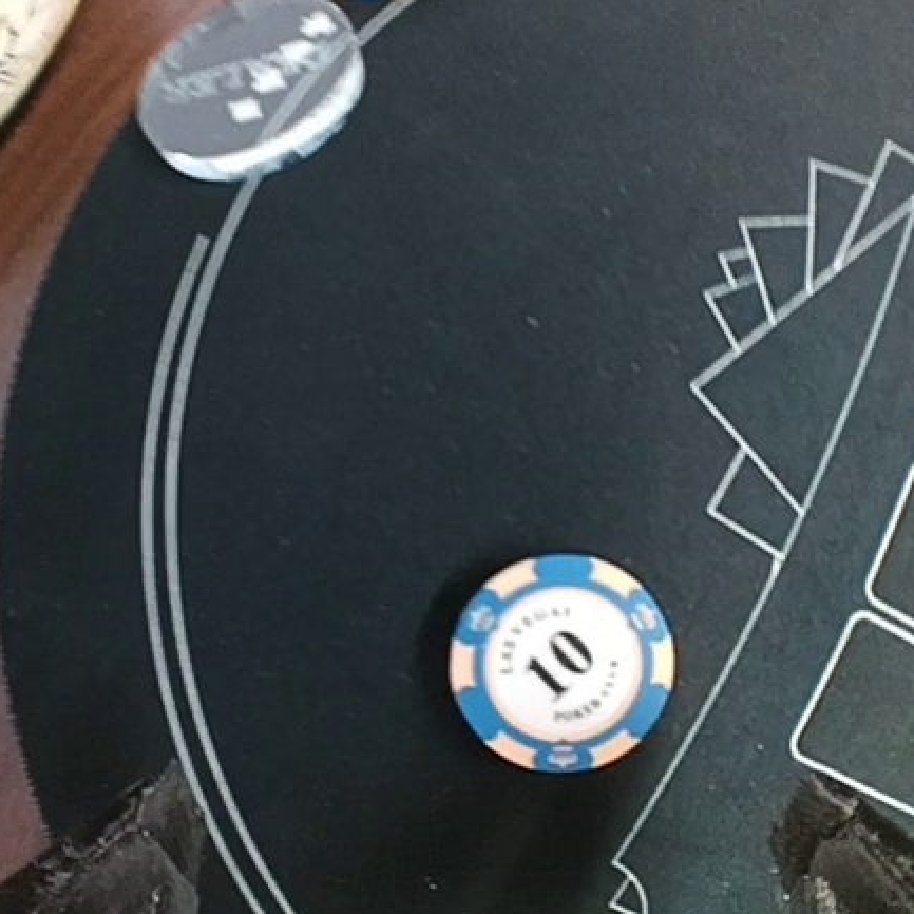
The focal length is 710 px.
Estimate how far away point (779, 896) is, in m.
0.119
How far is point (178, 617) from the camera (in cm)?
13.9
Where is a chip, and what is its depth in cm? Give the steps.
Position in the image: (562, 644)
Opposite edges: (450, 663), (674, 663)
Size in the image = 674 - 450 = 224 px
True size: about 4.0 cm
Distance from the camera = focal length * true size / size in the image = 710 * 4.0 / 224 = 12.7 cm
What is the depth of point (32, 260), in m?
0.164
